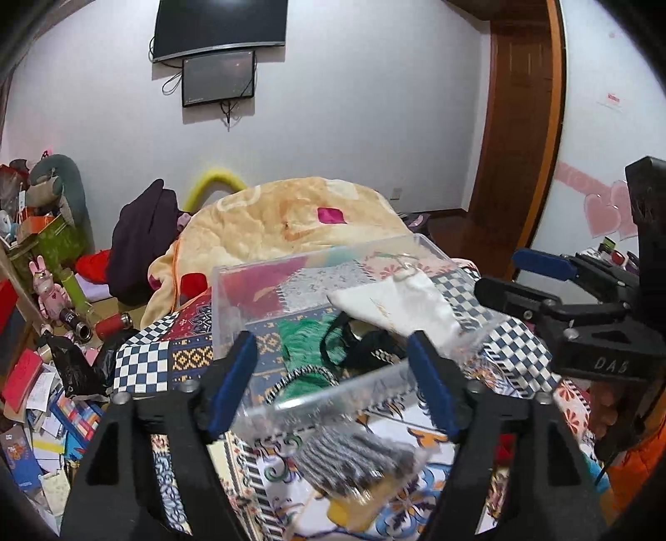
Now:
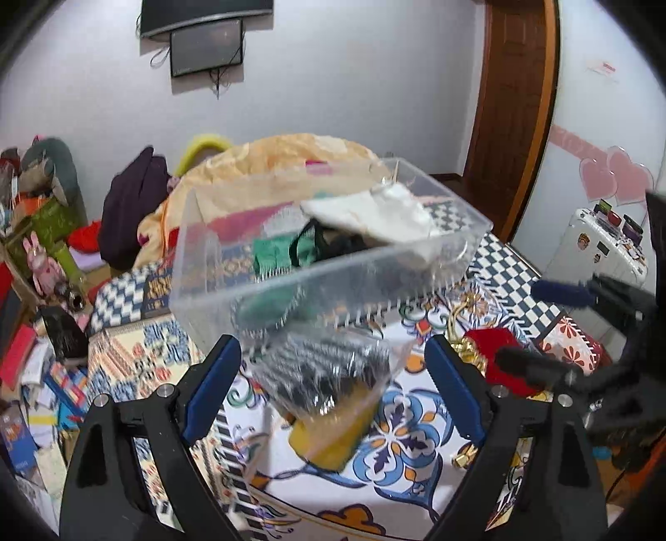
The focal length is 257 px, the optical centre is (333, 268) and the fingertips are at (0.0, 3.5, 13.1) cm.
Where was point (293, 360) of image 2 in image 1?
[333, 458]
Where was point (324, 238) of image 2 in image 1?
[352, 333]
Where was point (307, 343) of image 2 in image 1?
[343, 440]
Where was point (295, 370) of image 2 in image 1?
[337, 468]
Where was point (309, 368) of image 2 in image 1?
[349, 467]
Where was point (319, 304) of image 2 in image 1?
[349, 400]
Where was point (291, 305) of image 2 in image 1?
[325, 403]
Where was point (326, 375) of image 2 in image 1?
[364, 475]
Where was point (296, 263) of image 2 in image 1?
[326, 355]
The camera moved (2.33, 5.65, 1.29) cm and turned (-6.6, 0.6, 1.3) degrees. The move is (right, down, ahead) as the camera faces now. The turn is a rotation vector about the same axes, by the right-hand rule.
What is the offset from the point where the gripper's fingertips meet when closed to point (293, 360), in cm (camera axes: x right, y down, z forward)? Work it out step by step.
Same point in image 1: (333, 458)
Lens distortion: too large to triangulate
Estimated depth ~ 13.3 cm
Right of the camera ~ -2.2 cm
Down from the camera ~ 5.0 cm
Offset = (right, down, depth) - fingertips = (-2.2, 5.0, 13.3) - (0.0, 3.5, 13.1) = (-2.2, 1.5, 0.2) cm
Between the fingers? maybe
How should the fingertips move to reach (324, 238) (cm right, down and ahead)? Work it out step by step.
Same point in image 1: (352, 333)
Lens distortion: small
Corrected for the turn = (352, 333) rotated by (6.6, -0.6, -1.3) degrees = (350, 302)
Parallax in y = 302 - 238 = 64 px
Pixels from centre = 302 - 268 = 34 px
Depth = (focal length * move down - pixels from centre * move ahead) / parallax = (257 * 5.65 - 34 * 1.29) / 64 = (1452.05 - 43.86) / 64 = 1408.19 / 64 = 22.0 cm
Right of the camera = (x - centre x) * depth / focal length = (324 - 333) * 22.0 / 257 = -0.8 cm
Down from the camera = (y - centre y) * depth / focal length = (238 - 268) * 22.0 / 257 = -2.6 cm
Offset = (right, down, depth) - fingertips = (-0.8, -2.6, 22.0) - (0.0, 3.5, 13.1) = (-0.8, -6.1, 8.9) cm
Between the fingers? no
